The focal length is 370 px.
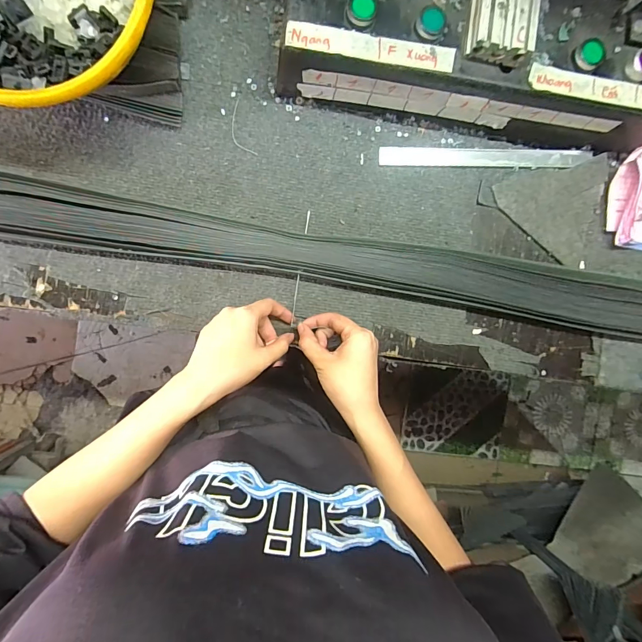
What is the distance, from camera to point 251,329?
14.70 inches

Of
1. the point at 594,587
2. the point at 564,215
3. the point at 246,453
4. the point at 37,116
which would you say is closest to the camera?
the point at 246,453

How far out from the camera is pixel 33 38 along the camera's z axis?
1.020ft

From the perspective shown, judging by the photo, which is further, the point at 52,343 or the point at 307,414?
the point at 52,343

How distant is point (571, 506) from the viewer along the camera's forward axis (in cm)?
127.2

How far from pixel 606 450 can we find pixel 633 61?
6.152 feet

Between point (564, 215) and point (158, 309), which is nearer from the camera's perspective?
point (158, 309)

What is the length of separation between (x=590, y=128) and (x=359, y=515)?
501 millimetres

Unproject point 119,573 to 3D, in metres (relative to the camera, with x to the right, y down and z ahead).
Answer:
(-0.091, 0.113, 0.163)

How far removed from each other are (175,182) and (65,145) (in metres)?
0.124

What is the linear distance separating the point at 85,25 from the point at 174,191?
0.159 meters

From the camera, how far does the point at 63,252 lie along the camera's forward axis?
39.7 centimetres

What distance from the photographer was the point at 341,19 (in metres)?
0.360

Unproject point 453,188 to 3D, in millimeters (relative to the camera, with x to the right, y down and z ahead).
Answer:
(162, -165, 476)

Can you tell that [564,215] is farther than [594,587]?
No

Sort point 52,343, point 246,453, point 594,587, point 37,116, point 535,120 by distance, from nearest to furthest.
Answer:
point 246,453, point 37,116, point 535,120, point 594,587, point 52,343

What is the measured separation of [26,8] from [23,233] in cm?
20.5

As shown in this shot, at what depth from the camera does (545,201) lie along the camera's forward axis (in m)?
0.500

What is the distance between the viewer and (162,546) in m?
0.182

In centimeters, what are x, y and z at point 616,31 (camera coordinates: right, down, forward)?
(31.5, -31.2, 42.1)

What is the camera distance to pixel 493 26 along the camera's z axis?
363 mm

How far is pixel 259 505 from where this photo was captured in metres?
0.243

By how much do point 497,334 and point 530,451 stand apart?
1.493 meters
